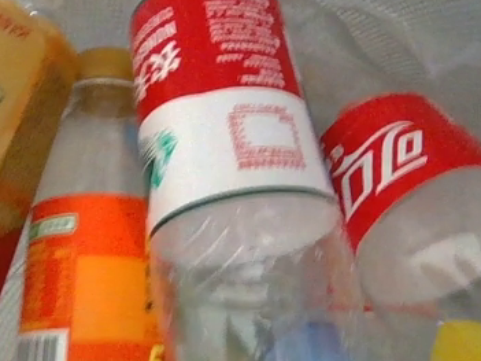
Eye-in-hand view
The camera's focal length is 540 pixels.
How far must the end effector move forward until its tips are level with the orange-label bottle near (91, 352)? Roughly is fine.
That'd be 6 cm.
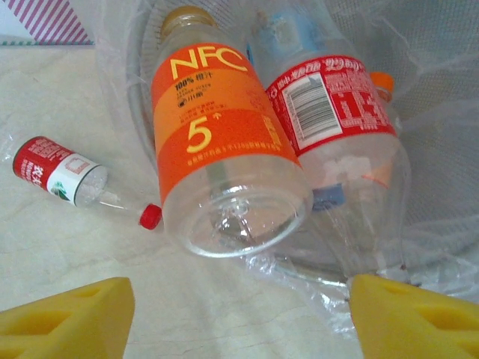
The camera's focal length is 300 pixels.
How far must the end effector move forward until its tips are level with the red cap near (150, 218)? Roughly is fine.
That'd be 25 cm.
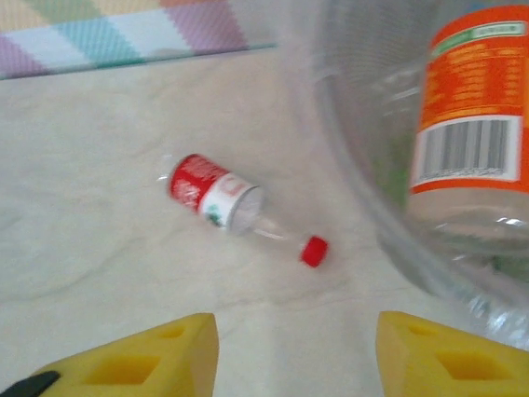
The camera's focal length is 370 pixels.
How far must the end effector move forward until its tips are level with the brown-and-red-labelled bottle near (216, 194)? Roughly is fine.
That'd be 29 cm.
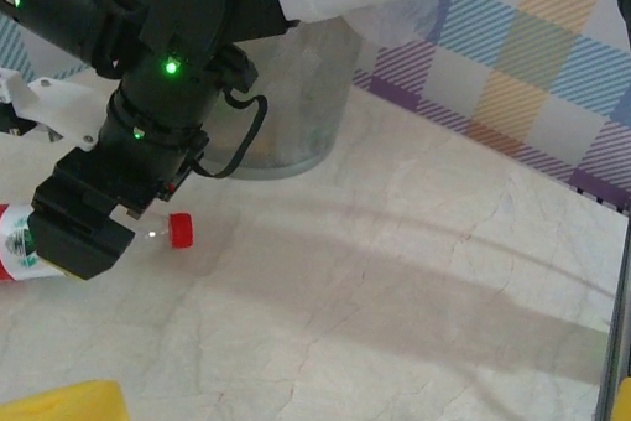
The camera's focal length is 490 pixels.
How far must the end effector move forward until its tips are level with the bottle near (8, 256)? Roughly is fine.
That'd be 25 cm.
